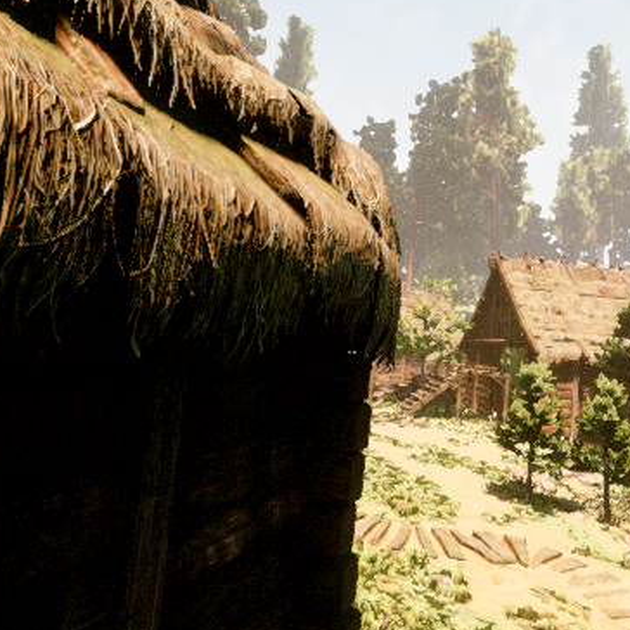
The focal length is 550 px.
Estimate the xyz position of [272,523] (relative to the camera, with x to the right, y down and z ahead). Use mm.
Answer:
(-275, 1327, 3658)

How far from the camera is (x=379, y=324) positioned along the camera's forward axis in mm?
3347

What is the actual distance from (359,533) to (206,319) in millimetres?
10034

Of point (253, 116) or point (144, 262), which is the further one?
point (253, 116)

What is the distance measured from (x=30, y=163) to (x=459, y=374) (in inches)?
968

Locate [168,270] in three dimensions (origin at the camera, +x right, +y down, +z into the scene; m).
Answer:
(-0.41, -0.13, 1.54)

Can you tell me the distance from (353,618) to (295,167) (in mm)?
3203

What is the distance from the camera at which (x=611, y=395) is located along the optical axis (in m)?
14.9

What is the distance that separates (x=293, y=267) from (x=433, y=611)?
291 inches

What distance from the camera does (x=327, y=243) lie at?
2.42m

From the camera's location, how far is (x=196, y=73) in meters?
2.12

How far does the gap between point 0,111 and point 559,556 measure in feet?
41.9

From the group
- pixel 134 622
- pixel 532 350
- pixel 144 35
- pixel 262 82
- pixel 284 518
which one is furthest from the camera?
pixel 532 350

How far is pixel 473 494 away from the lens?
15.2m

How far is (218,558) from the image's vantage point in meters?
3.13

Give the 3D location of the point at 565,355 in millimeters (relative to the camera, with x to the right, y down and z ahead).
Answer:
(10307, 1584, 23166)

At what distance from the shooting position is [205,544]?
118 inches

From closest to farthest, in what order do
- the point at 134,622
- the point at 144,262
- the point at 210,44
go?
the point at 144,262 < the point at 134,622 < the point at 210,44

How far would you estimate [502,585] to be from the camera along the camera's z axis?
9.33 m

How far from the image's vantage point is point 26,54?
1.20m

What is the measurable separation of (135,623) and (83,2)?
2.46 m

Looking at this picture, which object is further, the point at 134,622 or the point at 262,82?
the point at 262,82

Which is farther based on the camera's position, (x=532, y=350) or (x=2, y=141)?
(x=532, y=350)
